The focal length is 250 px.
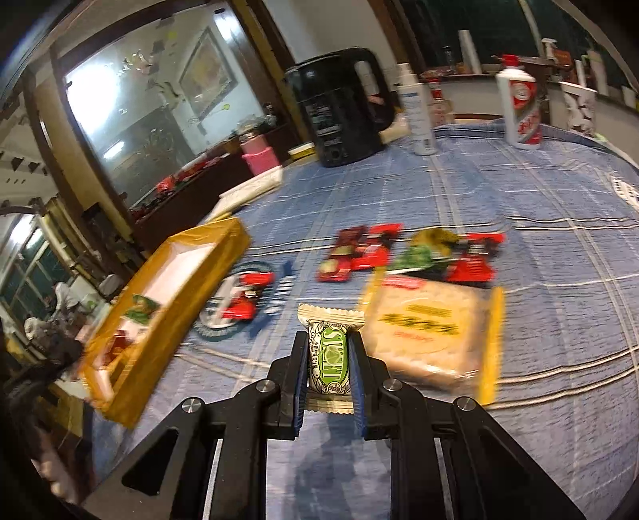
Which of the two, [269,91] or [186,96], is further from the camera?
[269,91]

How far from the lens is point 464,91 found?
95.6cm

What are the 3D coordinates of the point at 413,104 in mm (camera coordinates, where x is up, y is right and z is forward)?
(282, 145, 317)

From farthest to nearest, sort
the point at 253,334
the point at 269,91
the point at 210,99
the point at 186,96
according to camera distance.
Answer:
the point at 269,91 > the point at 210,99 > the point at 186,96 > the point at 253,334

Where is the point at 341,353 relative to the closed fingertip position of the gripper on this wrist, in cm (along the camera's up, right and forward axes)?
(0.1, 0.6, -2.2)

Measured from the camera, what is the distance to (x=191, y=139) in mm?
1244

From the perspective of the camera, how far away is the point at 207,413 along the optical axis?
64 mm

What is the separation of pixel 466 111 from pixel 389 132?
1097 mm

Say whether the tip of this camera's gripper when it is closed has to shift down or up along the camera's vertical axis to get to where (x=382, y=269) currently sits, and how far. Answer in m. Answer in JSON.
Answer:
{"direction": "up", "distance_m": 0.041}

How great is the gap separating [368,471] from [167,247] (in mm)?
500

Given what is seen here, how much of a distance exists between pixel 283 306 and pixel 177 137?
62.45 inches

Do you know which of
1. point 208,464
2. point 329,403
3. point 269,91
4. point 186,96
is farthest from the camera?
point 269,91

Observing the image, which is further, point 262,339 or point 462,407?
point 262,339

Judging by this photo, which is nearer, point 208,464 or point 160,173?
point 208,464

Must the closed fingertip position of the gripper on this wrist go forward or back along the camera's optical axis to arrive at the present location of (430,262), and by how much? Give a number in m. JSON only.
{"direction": "forward", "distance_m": 0.040}

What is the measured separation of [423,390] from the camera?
4.93 inches

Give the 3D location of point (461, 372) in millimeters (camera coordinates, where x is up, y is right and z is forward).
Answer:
(-52, 73, 110)

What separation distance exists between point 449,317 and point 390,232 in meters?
0.118

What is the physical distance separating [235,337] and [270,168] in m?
0.607

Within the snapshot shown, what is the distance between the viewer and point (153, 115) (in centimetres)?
99.1

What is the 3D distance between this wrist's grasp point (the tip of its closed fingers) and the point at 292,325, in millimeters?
78

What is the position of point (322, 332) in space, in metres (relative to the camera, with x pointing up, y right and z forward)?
(-0.027, -0.001, 0.115)

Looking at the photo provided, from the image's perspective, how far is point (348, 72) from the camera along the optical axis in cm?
35.3

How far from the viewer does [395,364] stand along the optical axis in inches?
5.09

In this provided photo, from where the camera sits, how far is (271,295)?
0.241m

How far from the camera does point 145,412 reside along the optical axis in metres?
0.176

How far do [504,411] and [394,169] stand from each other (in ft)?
1.210
